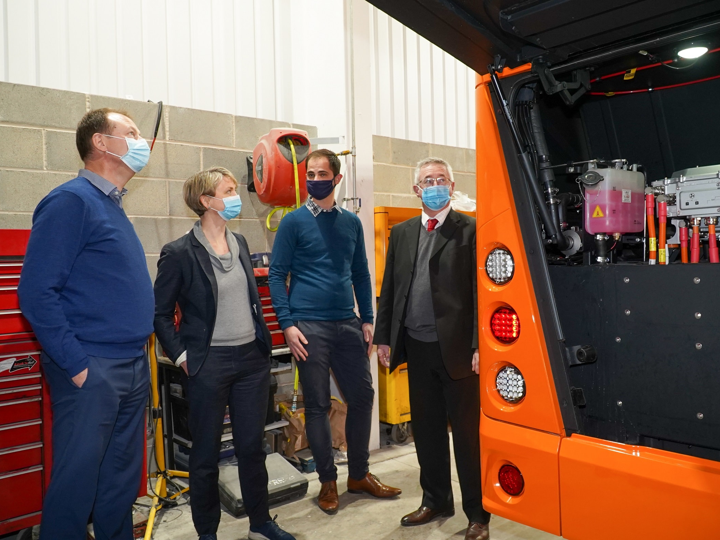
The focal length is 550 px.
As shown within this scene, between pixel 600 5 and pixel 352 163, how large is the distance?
2987mm

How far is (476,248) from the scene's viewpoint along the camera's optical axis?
8.20ft

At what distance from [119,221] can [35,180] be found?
1.63 m

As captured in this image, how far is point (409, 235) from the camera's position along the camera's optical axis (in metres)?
3.04

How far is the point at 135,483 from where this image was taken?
2.37 meters

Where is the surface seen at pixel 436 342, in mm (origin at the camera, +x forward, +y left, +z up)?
(2855, -399, -380)

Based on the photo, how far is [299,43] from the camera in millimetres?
4794

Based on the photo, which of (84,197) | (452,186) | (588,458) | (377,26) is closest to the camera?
(588,458)

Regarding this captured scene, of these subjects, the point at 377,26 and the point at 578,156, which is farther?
the point at 377,26

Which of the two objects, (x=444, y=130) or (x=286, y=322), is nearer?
(x=286, y=322)

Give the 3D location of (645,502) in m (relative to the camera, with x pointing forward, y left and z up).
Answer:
(1.61, -0.85, -0.69)

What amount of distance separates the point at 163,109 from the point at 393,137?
2.24m

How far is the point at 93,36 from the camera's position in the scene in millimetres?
3827

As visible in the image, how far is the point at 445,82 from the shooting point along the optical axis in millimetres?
5949

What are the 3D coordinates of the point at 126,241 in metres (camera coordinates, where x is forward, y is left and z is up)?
(2.30, 0.96, 0.12)

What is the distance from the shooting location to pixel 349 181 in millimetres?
4426

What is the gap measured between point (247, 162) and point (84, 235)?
2.35 m

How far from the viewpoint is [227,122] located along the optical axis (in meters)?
4.33

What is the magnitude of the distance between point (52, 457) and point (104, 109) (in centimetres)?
149

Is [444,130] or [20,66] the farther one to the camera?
[444,130]

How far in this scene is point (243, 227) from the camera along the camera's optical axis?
441 centimetres

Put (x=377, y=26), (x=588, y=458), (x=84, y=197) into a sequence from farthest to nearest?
(x=377, y=26) > (x=84, y=197) > (x=588, y=458)

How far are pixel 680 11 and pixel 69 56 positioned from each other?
3.68m
